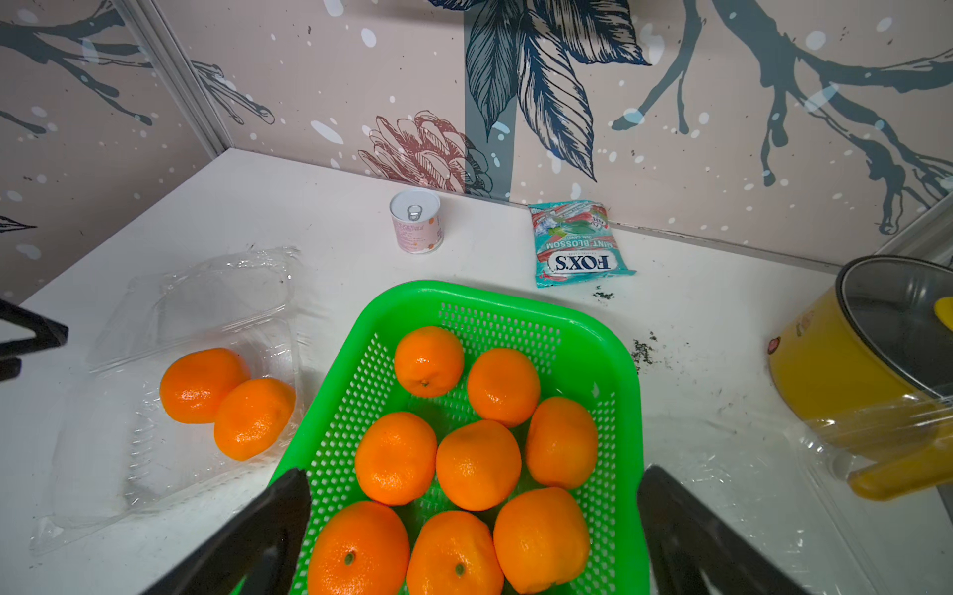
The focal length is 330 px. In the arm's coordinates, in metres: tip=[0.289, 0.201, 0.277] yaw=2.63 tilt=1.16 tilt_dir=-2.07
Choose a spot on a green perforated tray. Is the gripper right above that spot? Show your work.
Green perforated tray: pixel (516, 305)
Where the gripper would land: (481, 552)
Gap right in the picture: about 0.038 m
Gap up in the picture: about 0.190 m
Picture right, in the arm's axes = (cos(yaw), sin(yaw)) = (cos(2.63), sin(2.63)) = (-0.872, 0.490)
Picture up, in the arm's axes = (-sin(yaw), cos(yaw)) = (-0.490, -0.872)
Move = gap right * picture right + gap up * picture up = 0.038 * (-0.872, 0.490) + 0.190 * (-0.490, -0.872) = (-0.126, -0.147) m
Target = tip + move = (0.289, 0.201) + (-0.126, -0.147) = (0.163, 0.054) m
Distance to move = sqrt((-0.126)^2 + (-0.147)^2) = 0.194 m
Lined up (within 0.02 m)? 0.194 >= 0.02, so no
